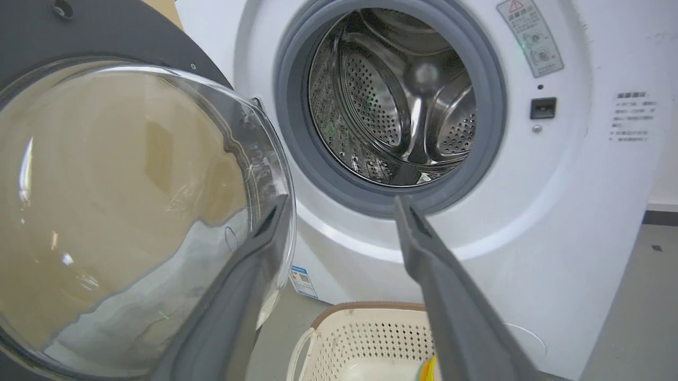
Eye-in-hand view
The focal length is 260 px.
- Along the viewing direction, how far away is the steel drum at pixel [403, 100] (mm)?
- About 707 mm.
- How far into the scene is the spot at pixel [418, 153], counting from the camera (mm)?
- Looks like 764 mm.
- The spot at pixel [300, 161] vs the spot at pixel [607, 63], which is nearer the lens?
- the spot at pixel [607, 63]
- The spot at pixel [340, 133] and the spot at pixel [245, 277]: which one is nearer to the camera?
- It's the spot at pixel [245, 277].
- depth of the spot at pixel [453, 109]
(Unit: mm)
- It's 653 mm away.
